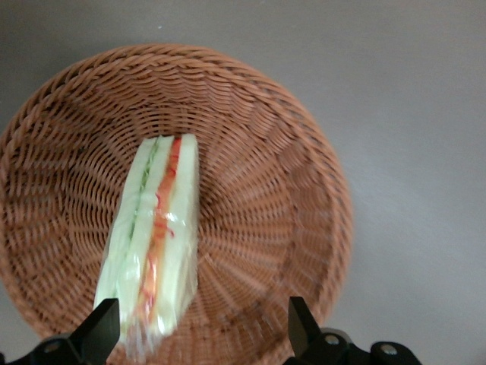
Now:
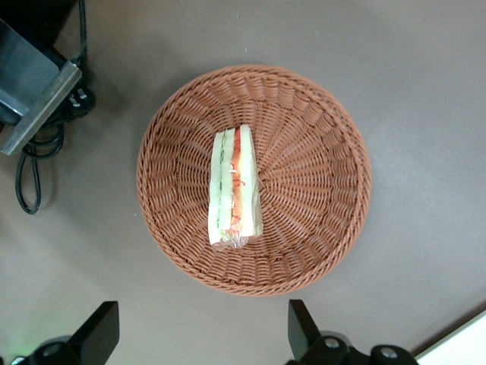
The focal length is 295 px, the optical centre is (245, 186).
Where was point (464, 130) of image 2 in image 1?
[466, 140]
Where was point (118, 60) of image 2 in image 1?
out of view
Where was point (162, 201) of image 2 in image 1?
[41, 259]
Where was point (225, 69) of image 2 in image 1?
[119, 50]
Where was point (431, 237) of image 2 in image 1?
[428, 284]
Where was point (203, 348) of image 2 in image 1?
out of view
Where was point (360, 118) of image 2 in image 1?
[329, 125]
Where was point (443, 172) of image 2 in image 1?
[441, 198]
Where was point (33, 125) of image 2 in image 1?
out of view
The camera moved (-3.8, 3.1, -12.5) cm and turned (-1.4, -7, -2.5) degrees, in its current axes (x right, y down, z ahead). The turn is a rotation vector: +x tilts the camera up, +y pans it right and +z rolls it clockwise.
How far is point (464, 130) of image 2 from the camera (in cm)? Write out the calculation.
Match in image 1: (466, 140)
Lens distortion: small
Without the rotation = (466, 140) rotated by (1.4, 7, 2.5) degrees = (532, 139)
Parallax in x = 532 - 464 = 68 px
Pixels from centre = 532 - 245 = 287 px
Depth = (focal length × move right - pixels from centre × move ahead) / parallax = (295 × (-3.8) - 287 × (-12.5)) / 68 = (-1121 - (-3587.5)) / 68 = 2466.5 / 68 = 36.3 cm
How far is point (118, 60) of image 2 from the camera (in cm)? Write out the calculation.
Match in image 1: out of view, so can't triangulate
Depth by eye ≈ 41.0 cm
